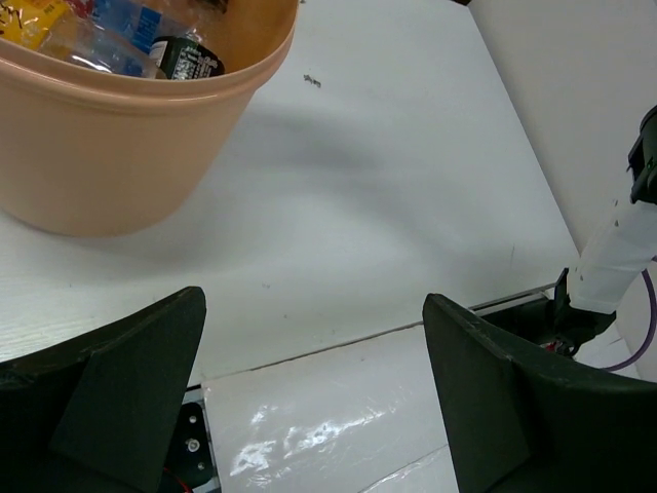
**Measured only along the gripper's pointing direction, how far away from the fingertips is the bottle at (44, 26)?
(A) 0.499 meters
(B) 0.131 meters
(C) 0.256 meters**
B

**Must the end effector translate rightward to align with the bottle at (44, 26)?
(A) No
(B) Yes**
A

